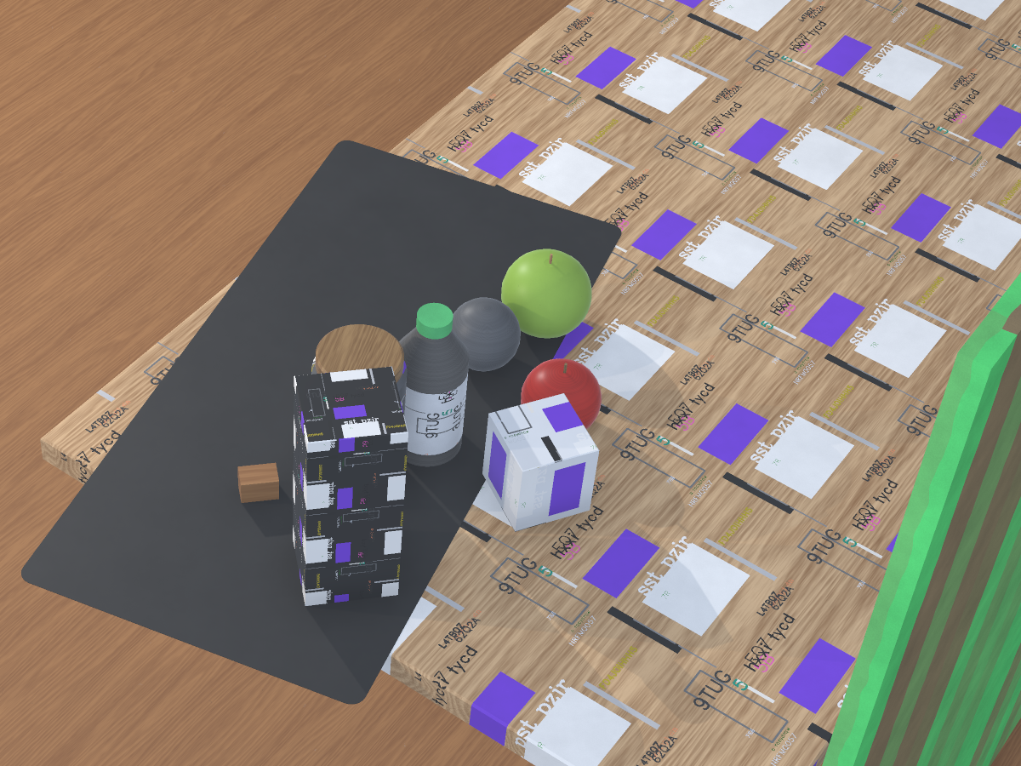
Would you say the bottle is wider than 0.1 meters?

No.

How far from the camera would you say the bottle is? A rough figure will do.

1.7 meters.

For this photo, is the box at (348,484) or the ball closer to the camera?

The box.

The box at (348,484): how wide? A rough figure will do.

0.1 meters.

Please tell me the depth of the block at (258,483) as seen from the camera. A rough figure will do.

1.8 meters.

